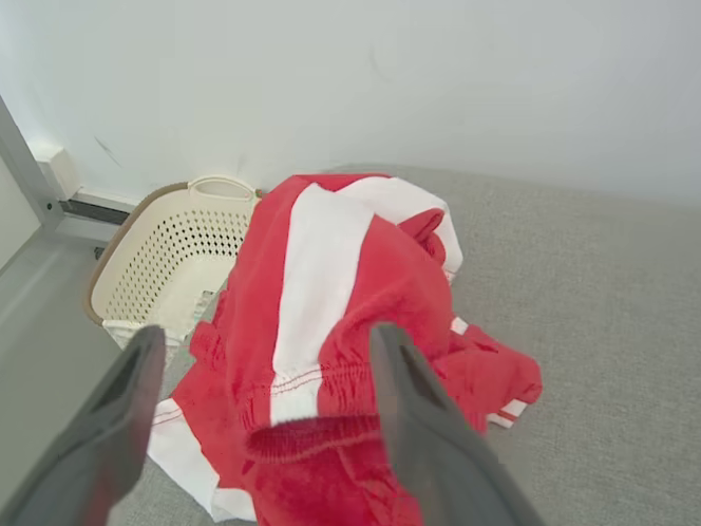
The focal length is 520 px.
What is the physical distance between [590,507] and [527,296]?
0.143 m

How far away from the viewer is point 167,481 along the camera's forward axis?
283mm

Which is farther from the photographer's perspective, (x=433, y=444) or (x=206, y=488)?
(x=206, y=488)

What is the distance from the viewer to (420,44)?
1.978ft

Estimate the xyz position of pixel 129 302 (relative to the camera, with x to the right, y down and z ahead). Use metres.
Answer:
(-0.326, 0.057, 0.730)

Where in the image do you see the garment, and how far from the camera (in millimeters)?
(326, 365), 184 millimeters

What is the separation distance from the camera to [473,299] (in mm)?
364

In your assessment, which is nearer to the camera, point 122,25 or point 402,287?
point 402,287

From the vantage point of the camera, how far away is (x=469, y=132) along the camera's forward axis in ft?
2.124

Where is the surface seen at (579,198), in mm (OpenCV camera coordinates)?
(179, -49, 451)

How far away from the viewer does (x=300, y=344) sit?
19.2 centimetres

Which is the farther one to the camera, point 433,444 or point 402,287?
point 402,287

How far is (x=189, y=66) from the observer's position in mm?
715

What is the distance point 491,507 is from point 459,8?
0.582m

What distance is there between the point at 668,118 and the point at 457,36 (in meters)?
0.221

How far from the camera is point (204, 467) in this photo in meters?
0.264

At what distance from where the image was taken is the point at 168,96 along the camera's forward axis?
2.498 ft

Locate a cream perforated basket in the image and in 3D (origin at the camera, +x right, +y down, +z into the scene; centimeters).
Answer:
[160, 239], at (-31.2, -4.1, 83.6)

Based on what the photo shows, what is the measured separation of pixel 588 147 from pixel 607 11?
5.29 inches
